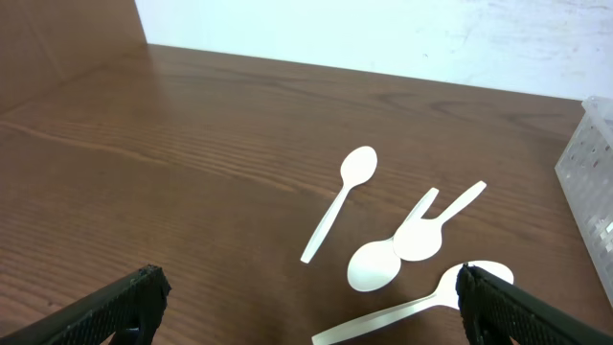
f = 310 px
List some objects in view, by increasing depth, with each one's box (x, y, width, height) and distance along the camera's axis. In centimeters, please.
1. white plastic spoon: [311, 261, 202, 84], 24.2 cm
2. white plastic spoon: [348, 188, 91, 104], 25.8 cm
3. white plastic spoon: [393, 181, 94, 81], 27.8 cm
4. white plastic basket: [556, 97, 57, 209], 31.0 cm
5. white plastic spoon: [301, 147, 76, 117], 35.2 cm

